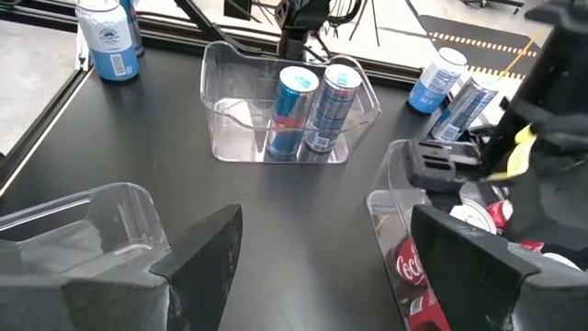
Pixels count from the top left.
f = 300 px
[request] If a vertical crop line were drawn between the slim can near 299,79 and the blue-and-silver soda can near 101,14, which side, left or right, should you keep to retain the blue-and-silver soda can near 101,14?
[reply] left
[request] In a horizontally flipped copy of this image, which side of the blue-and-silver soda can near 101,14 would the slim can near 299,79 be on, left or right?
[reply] left
